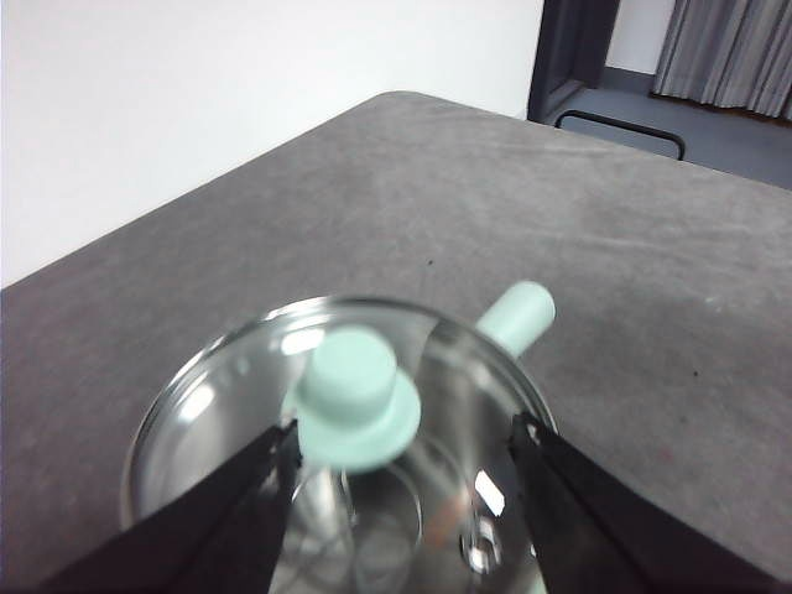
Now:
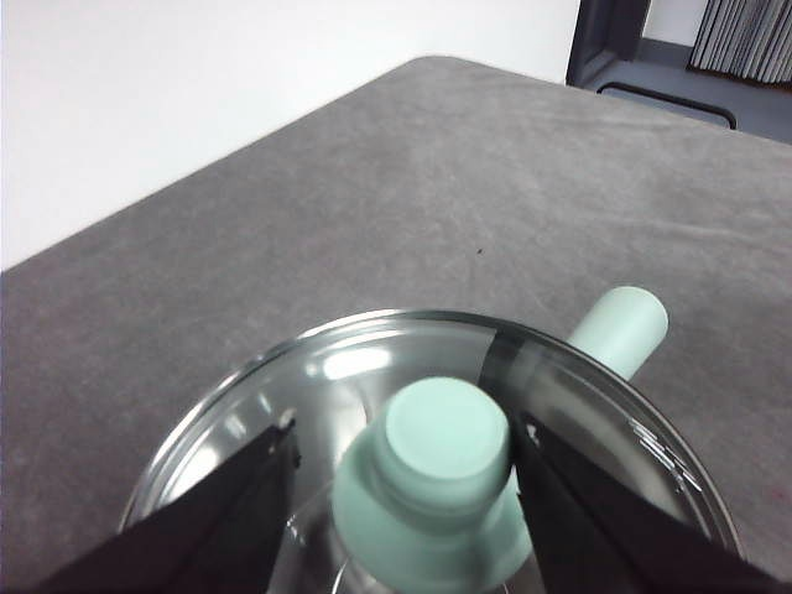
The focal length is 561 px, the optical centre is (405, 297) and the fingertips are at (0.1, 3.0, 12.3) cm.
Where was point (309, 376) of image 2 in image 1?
[269, 352]
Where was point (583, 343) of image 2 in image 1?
[486, 325]
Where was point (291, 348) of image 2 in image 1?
[254, 328]
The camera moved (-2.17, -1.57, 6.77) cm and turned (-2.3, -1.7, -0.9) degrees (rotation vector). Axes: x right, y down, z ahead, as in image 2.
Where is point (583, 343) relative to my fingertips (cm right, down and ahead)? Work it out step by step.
Match in image 1: (486, 325)
Lens distortion: small
With the camera's turn undone = (486, 325) rotated by (2.3, 1.7, 0.9) degrees = (503, 304)
Parallax in x = 503 - 583 = -80 px
Pixels from centre = 503 - 405 = 98 px
Depth = (focal length · move right - pixels from centre · move ahead) / parallax = (561 · (-2.17) - 98 · 6.77) / (-80) = (-1217.37 - 663.46) / (-80) = -1880.83 / (-80) = 23.5 cm
Right of the camera = (x - centre x) · depth / focal length = (583 - 405) · 23.5 / 561 = 7.5 cm
Down from the camera = (y - centre y) · depth / focal length = (343 - 297) · 23.5 / 561 = 1.9 cm
From the fingertips = (right, down, depth) - fingertips = (7.5, 1.9, 23.5) - (0.1, 3.0, 12.3) = (7.4, -1.1, 11.2) cm
If I closed now, would that point be between the fingertips? no
